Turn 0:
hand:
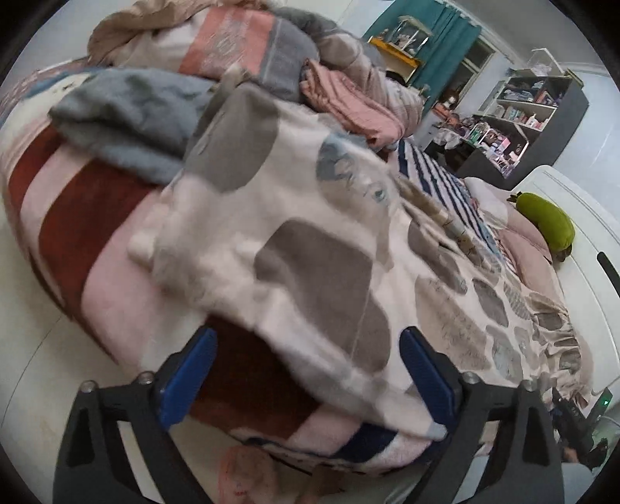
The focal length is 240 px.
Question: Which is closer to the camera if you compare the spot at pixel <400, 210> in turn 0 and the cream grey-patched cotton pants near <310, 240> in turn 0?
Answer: the cream grey-patched cotton pants near <310, 240> in turn 0

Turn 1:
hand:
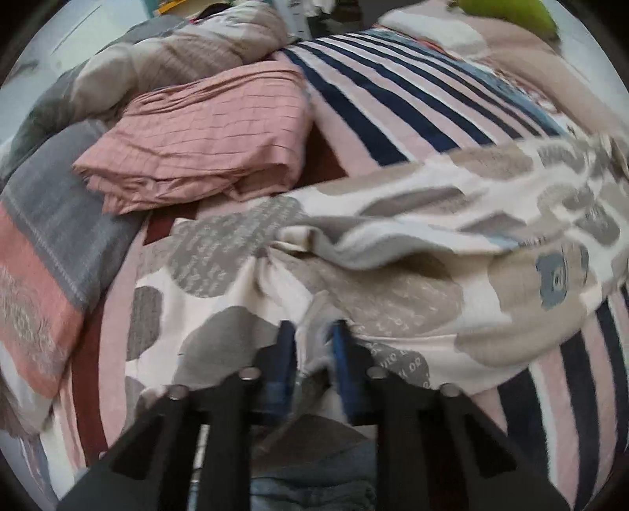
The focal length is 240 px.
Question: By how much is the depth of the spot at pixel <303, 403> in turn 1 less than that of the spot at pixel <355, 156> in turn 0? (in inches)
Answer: 1.9 in

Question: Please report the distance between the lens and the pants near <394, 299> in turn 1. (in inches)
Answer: about 5.0 in

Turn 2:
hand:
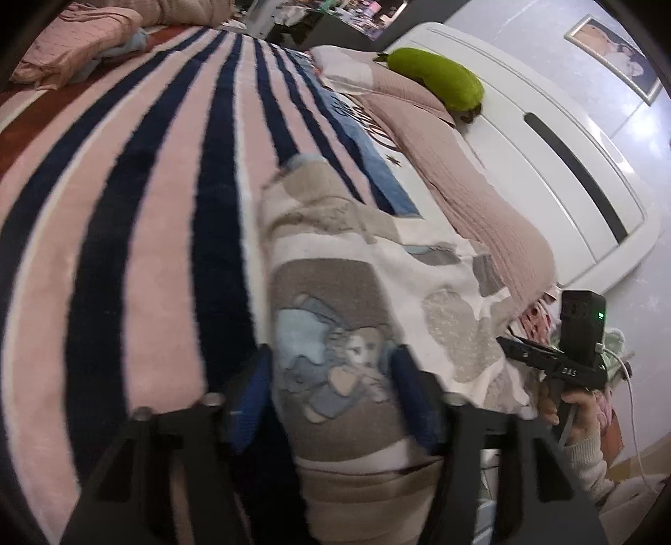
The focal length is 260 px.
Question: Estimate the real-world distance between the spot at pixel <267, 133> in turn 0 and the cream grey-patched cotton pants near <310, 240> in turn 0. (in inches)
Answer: about 2.7 in

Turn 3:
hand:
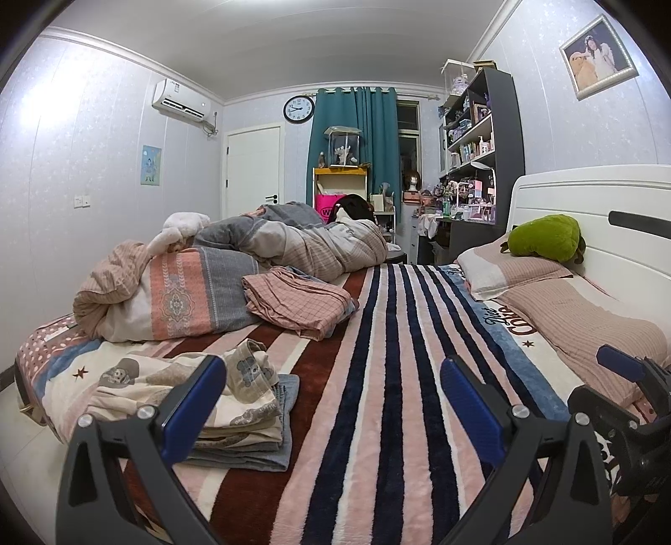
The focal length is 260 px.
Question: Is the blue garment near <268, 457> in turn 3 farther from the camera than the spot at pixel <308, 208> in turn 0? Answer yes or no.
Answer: yes

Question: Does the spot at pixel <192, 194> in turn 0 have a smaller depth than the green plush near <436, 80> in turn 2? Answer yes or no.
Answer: yes

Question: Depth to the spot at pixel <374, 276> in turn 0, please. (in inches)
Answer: about 5.7 in

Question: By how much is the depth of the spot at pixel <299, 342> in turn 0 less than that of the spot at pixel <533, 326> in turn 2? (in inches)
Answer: 12.0 in

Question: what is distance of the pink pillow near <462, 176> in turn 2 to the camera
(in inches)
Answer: about 18.0 in

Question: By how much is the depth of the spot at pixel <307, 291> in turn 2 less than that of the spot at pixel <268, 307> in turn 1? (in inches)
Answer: 1.4 in

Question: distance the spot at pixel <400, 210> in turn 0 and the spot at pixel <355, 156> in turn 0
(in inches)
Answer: about 3.9 in

